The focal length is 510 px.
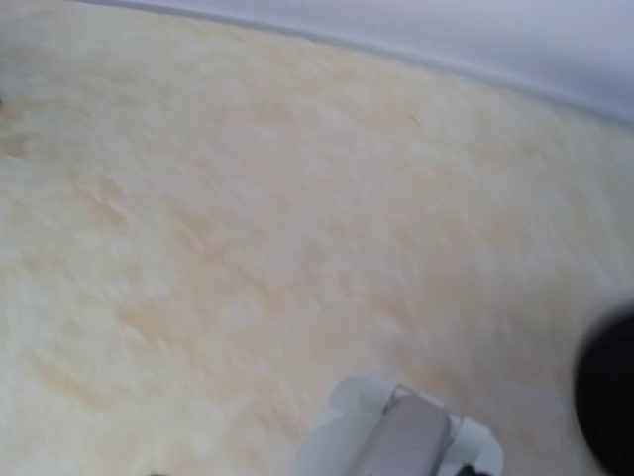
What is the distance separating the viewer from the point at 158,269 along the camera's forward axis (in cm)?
30.5

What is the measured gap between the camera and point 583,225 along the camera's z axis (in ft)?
1.018

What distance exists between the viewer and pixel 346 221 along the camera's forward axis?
319 mm

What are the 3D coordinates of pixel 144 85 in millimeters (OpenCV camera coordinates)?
(-139, -127, 399)

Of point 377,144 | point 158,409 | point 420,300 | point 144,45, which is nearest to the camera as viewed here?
point 158,409

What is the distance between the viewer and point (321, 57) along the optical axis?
0.407 meters

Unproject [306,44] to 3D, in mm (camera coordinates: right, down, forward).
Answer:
(-5, -166, 417)

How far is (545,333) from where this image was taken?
0.895 feet

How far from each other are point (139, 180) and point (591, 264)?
308 mm

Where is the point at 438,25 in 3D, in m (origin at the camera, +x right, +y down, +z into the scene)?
(0.106, -0.178, 0.398)

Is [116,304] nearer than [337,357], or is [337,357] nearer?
[337,357]

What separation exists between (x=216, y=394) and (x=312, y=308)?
0.072 m

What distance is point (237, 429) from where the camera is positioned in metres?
0.252

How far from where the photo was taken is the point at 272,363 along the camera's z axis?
0.889 feet

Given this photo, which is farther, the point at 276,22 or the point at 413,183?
the point at 276,22

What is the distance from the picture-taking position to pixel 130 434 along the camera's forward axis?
0.251 meters

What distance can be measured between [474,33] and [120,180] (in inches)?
11.91

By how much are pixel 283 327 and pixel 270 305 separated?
0.051 feet

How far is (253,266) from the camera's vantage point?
30.4 centimetres

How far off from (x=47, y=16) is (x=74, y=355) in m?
0.389

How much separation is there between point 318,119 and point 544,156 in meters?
0.167

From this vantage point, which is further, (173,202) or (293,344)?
(173,202)

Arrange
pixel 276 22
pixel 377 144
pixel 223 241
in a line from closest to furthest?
1. pixel 223 241
2. pixel 377 144
3. pixel 276 22
